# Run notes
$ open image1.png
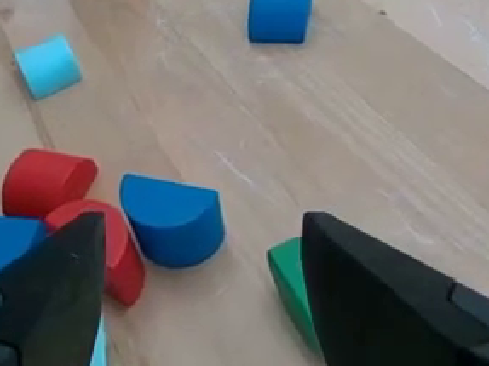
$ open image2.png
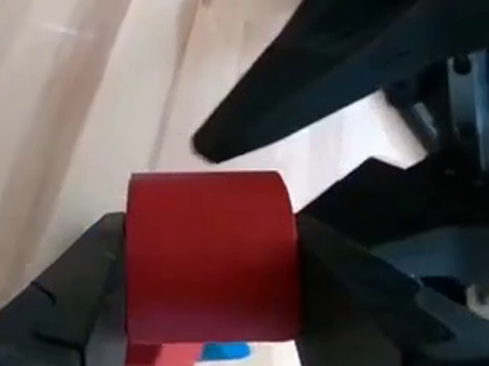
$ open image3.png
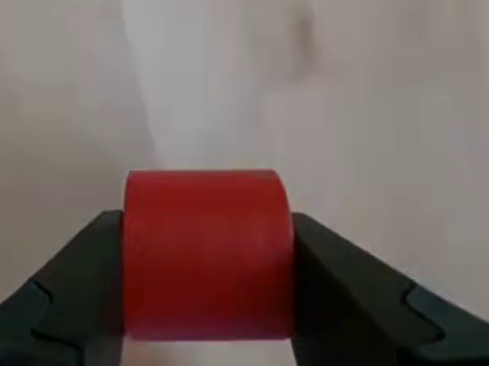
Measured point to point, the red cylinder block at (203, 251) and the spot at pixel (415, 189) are 7 inches apart.
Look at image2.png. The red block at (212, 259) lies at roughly 4 inches from the camera.
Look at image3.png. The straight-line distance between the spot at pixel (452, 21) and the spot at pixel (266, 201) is 8 inches.
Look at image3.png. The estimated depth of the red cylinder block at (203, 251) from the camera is 4 inches.
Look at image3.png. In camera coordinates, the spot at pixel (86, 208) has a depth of 8 inches.
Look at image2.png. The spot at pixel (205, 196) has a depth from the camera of 4 inches.
